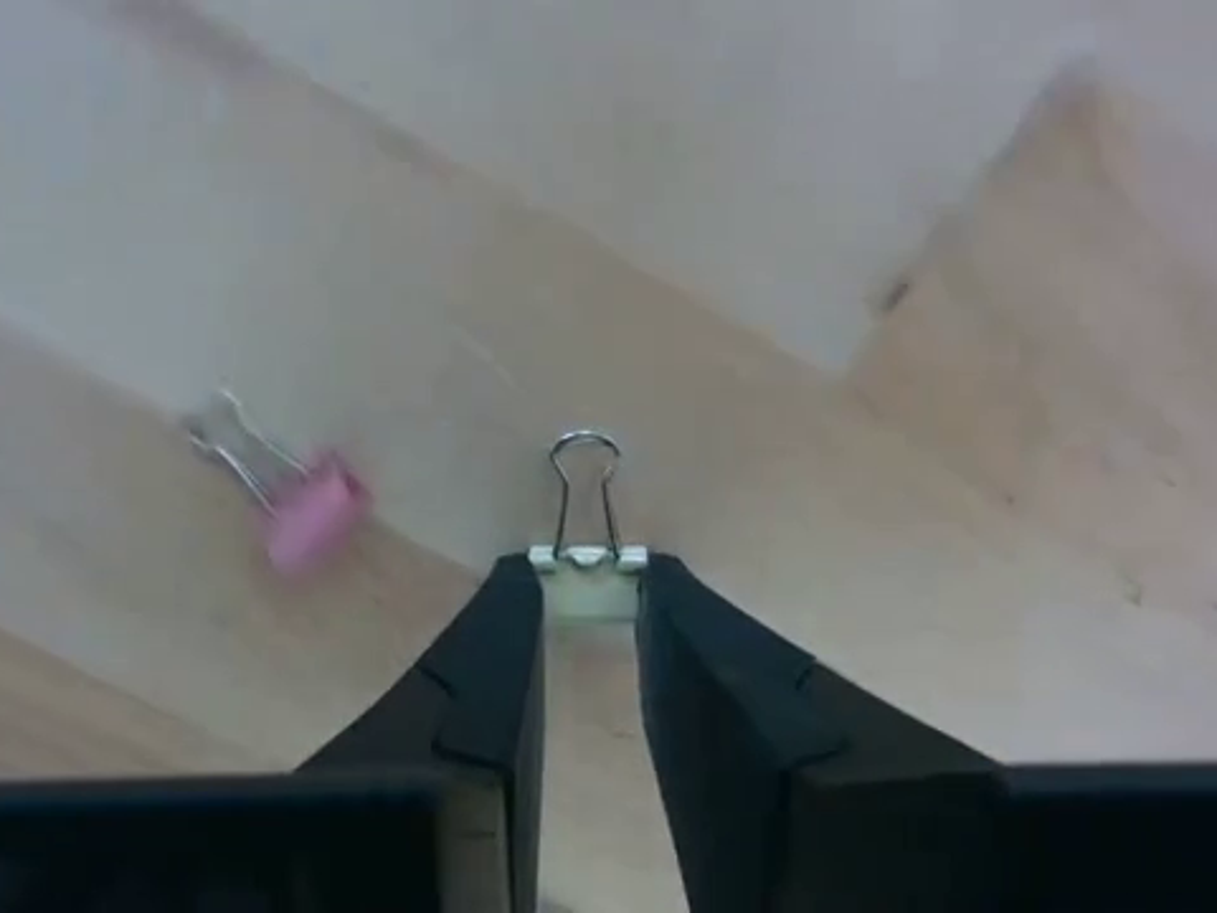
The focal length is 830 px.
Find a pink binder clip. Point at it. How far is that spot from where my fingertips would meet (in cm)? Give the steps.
Where the fingertips would meet: at (608, 600), depth ≈ 10.9 cm
Pink binder clip: at (310, 495), depth ≈ 11.3 cm
Ahead = object depth − fingertip depth = 11.3 − 10.9 = 0.4 cm
Right of the fingertips ≈ -4.0 cm
Down from the fingertips ≈ -1.3 cm
Straight-line distance = √(ahead² + right² + down²) = √(0.4² + (-4.0)² + (-1.3)²) = 4.2 cm
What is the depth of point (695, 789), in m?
0.082
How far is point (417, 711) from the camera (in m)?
0.066
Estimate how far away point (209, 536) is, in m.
0.119
